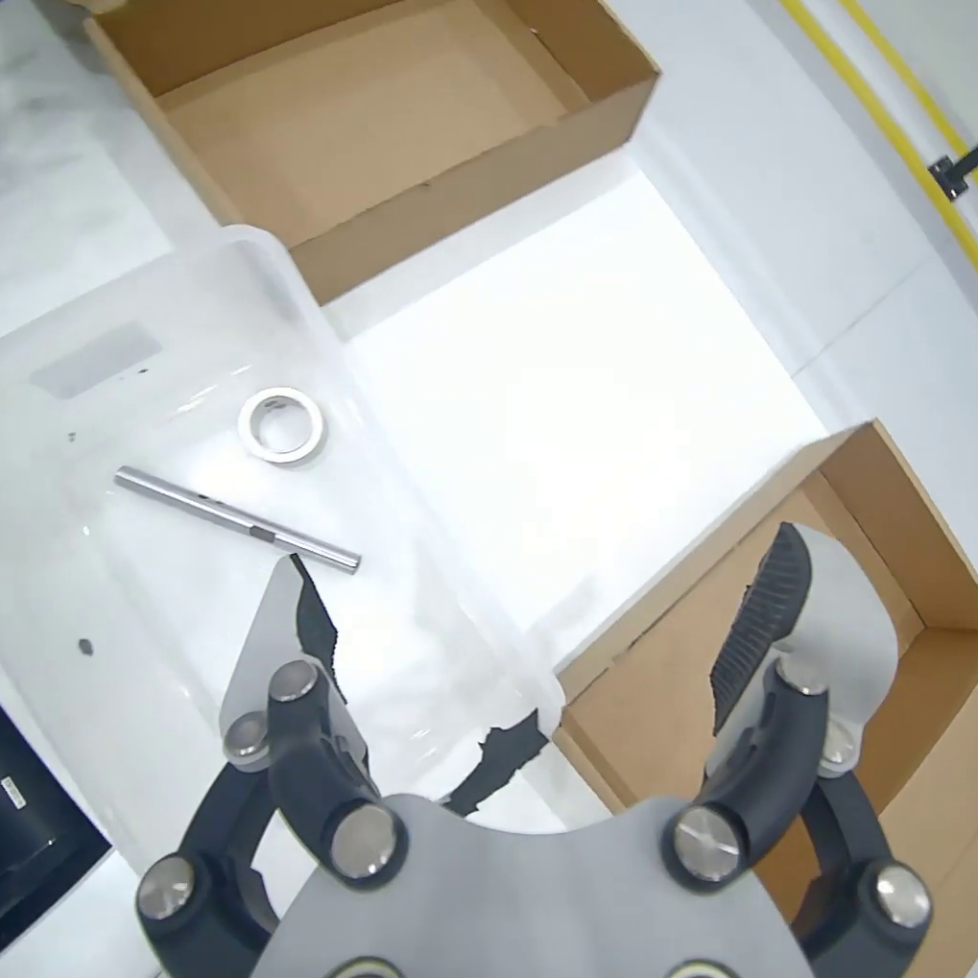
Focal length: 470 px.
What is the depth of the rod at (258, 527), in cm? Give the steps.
Physical size ≈ 15.4 cm
Edge pixels: (116, 473), (358, 566)
Size in pixels = √((358 - 116)² + (566 - 473)²) = 259 px
Depth = focal length · physical size / size in pixels = 470 · 15.4 / 259 = 27.9 cm
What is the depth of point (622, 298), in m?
0.378
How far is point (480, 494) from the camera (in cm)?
33.0
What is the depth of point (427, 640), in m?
0.308
